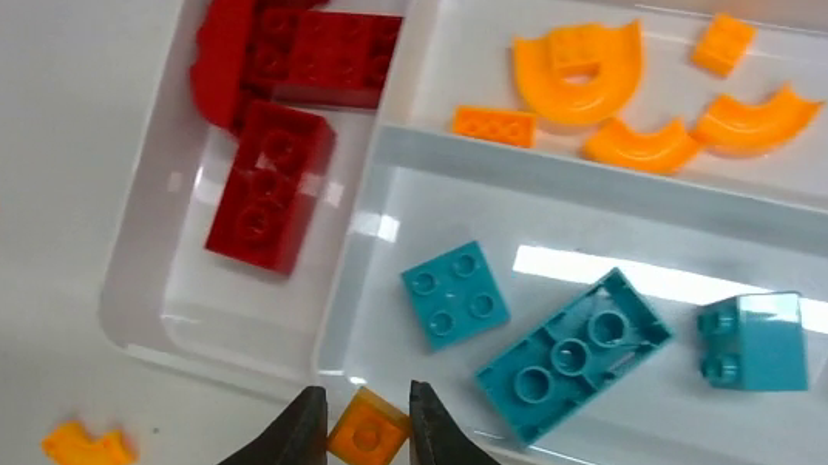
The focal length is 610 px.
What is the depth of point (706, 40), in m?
0.22
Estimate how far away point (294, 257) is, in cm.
25.1
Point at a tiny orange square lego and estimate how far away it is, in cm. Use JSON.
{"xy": [373, 430], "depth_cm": 13.5}
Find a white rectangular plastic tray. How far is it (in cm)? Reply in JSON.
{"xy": [791, 218], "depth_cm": 20.4}
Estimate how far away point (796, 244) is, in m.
0.22
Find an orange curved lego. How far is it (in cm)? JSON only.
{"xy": [663, 152], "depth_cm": 22.5}
